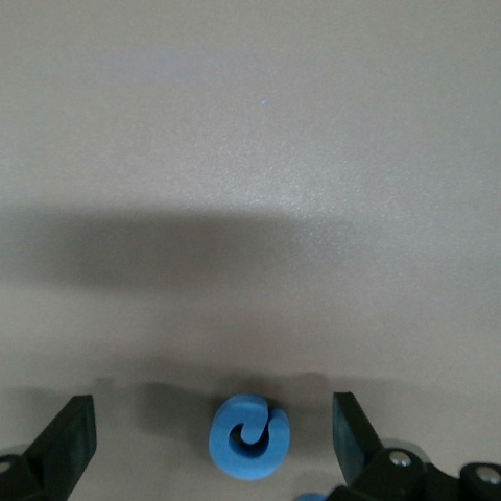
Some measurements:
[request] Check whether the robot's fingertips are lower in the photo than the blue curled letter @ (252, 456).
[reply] No.
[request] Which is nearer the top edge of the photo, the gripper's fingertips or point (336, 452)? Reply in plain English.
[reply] The gripper's fingertips are nearer the top of the photo than point (336, 452).
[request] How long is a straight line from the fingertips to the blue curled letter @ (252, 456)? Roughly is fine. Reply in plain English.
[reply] About 3 centimeters.
